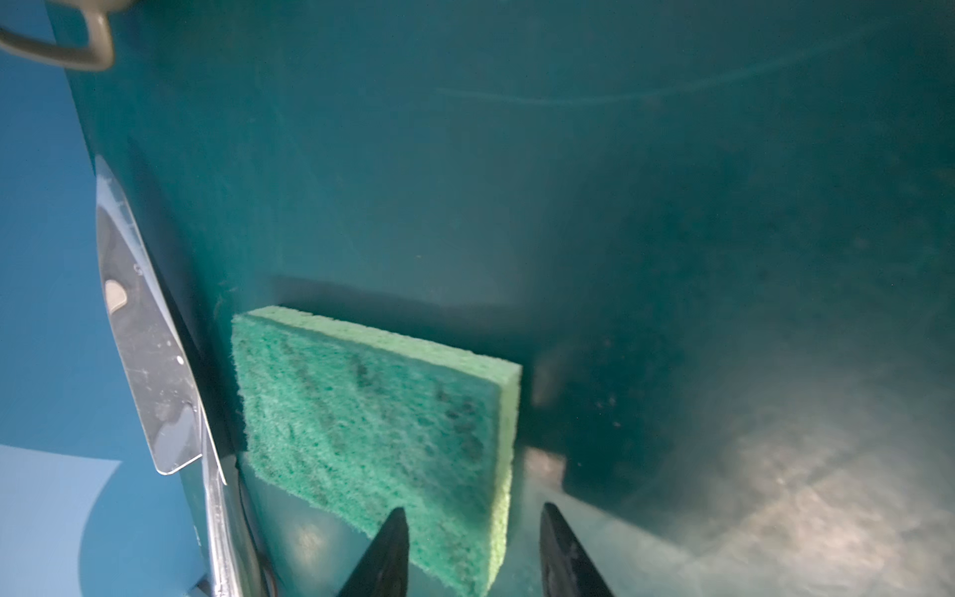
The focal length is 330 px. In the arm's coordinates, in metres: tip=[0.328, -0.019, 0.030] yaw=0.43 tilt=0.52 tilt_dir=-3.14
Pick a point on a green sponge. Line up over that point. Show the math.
Green sponge: pixel (383, 415)
Going straight down, the gripper lands at: (472, 503)
Gap right in the image ≈ -0.030 m
Gap up in the image ≈ 0.019 m
Image right, in the arm's axes = (cos(yaw), sin(yaw)) = (cos(0.43), sin(0.43)) = (0.909, 0.417)
Image up, in the arm's axes = (-sin(yaw), cos(yaw)) = (-0.417, 0.909)
Move = gap right * image right + gap up * image up = -0.030 * (0.909, 0.417) + 0.019 * (-0.417, 0.909) = (-0.035, 0.005) m
New position = tip + move = (0.328, -0.019) + (-0.035, 0.005) = (0.293, -0.014) m
Distance to move = sqrt((-0.035)^2 + 0.005^2) = 0.035 m
Lined up before moving (within 0.02 m)? 0.035 >= 0.02, so no
